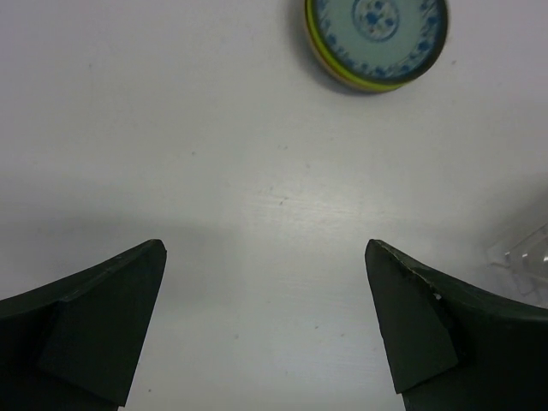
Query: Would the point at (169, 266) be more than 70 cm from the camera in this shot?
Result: no
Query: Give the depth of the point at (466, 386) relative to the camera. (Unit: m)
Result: 0.073 m
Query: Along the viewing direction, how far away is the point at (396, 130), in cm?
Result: 37.4 cm
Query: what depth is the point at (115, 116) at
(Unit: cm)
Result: 31.2 cm
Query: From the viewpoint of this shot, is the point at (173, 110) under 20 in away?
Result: yes
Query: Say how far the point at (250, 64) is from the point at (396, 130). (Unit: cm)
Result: 17.5 cm
